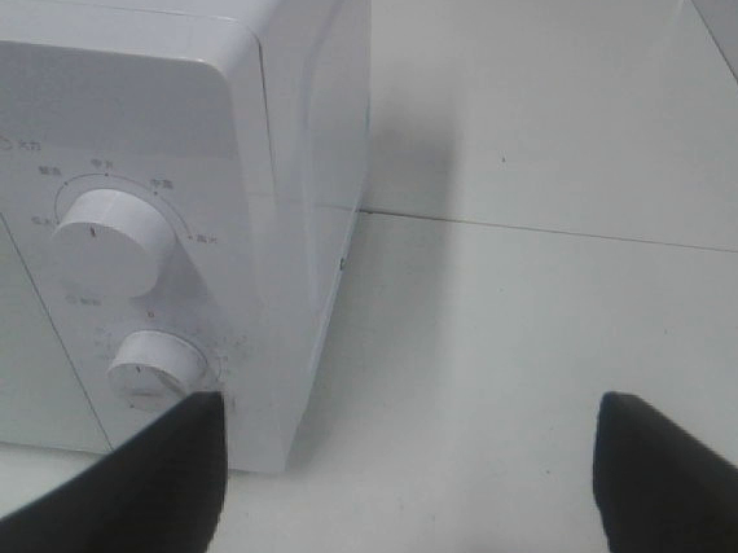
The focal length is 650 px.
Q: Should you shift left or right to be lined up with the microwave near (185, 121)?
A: Left.
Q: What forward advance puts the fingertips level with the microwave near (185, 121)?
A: Approximately 110 mm.
